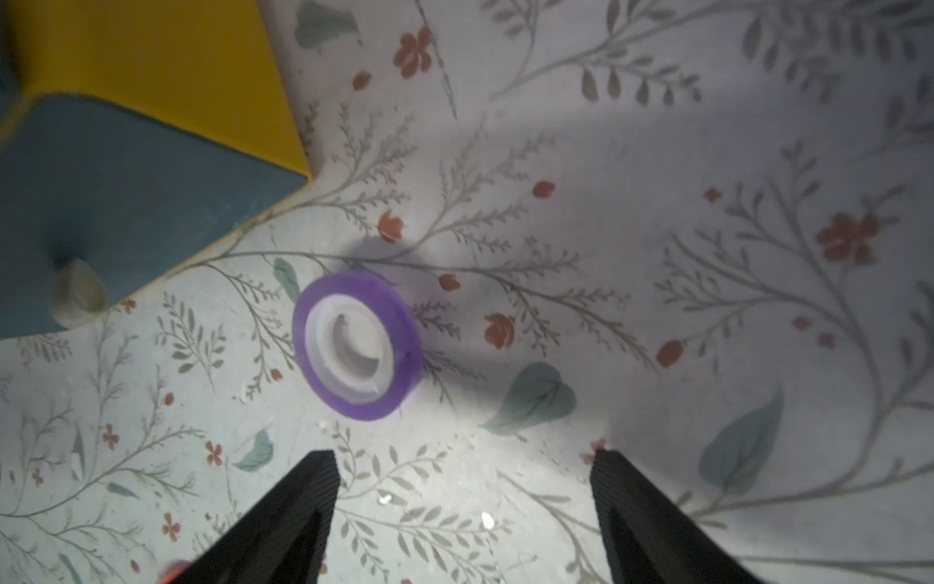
- Operator question: is the purple tape roll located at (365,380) to the gripper's left in this view?
A. Yes B. No
- A.
- By how much should the gripper move forward to bring its tips level with the purple tape roll?
A. 2.0 cm B. 1.0 cm C. 4.0 cm D. 8.2 cm
- C.
